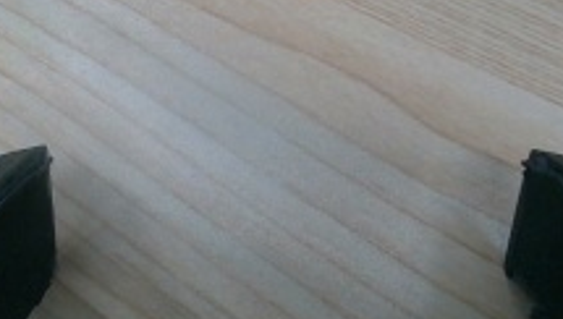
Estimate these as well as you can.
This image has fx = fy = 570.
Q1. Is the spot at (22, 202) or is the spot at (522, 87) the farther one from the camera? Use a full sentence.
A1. Of the pair the spot at (22, 202) and the spot at (522, 87), the one farther out is the spot at (522, 87).

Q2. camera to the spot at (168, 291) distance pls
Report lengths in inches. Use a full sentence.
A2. The estimated depth of the spot at (168, 291) from the camera is 4.9 in.

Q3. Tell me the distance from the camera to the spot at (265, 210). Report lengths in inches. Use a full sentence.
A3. The range from the camera to the spot at (265, 210) is 5.2 in.

